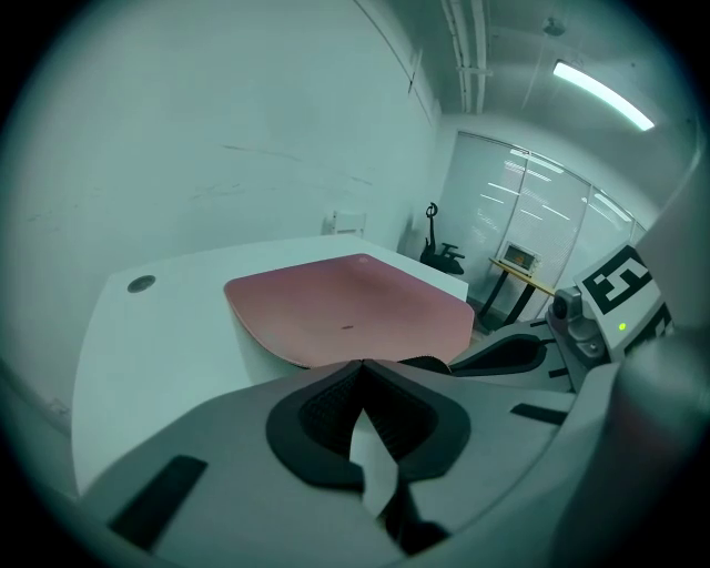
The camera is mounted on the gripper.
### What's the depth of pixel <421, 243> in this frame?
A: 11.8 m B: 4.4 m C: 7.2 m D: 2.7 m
D: 2.7 m

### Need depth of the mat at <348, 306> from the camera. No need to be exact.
0.3 m

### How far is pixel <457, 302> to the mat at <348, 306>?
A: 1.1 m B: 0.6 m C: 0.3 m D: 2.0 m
C: 0.3 m

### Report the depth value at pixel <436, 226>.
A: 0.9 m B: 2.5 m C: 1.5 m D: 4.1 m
B: 2.5 m

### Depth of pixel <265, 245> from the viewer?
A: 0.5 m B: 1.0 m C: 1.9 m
A: 0.5 m

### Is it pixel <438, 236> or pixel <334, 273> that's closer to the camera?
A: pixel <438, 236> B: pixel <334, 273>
B: pixel <334, 273>

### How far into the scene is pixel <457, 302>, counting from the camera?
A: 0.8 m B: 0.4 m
B: 0.4 m

